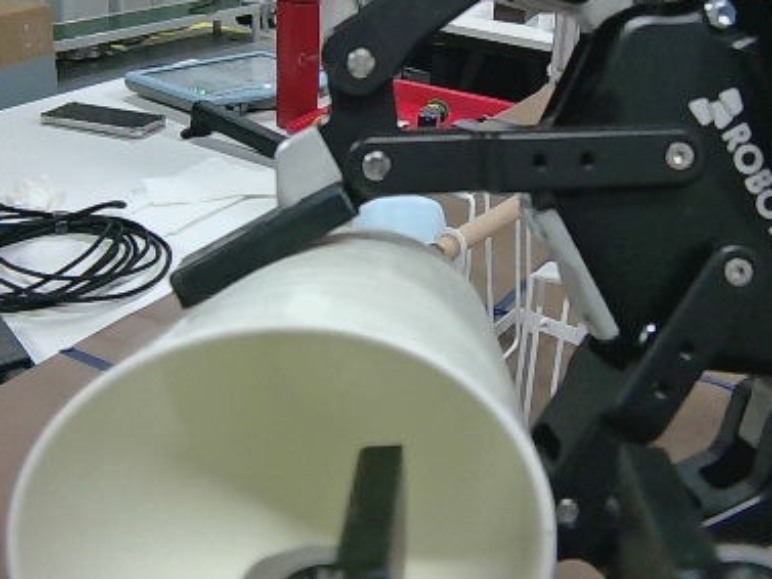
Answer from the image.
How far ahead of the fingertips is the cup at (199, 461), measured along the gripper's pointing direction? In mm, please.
Around 35 millimetres forward.
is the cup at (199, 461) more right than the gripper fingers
No
